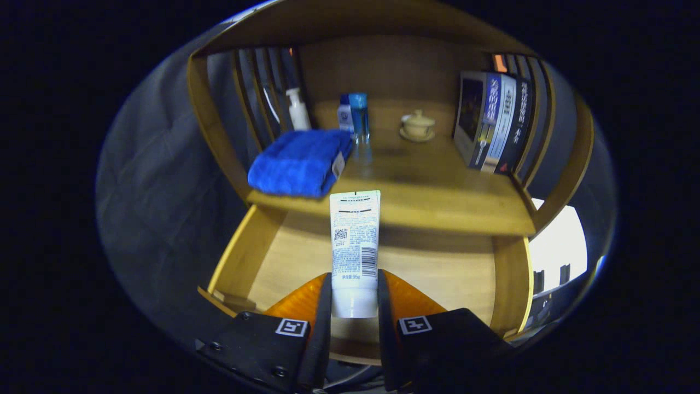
The open drawer at (284, 257) is how far from the folded blue towel at (298, 161)? Answer in mm. Just the number.
210

the countertop at (437, 186) vs the lidded teacup at (417, 126), which is further away
lidded teacup

How far away from the viewer does the spot at (319, 316) sit? Answer in mm. Just the number.
79

What's the 3D distance the white squeeze tube at (355, 251) to the lidded teacup at (417, 126)? Answer in mm. Just the number.
368

Which of the spot at (268, 262) and the white squeeze tube at (355, 251) is at the front, depth-wise?
white squeeze tube at (355, 251)

Say the depth of the spot at (229, 283). Answer in mm. Just the number.
231

The open drawer at (284, 257) closer than 700 millimetres to the lens? (Y/N)
Y.

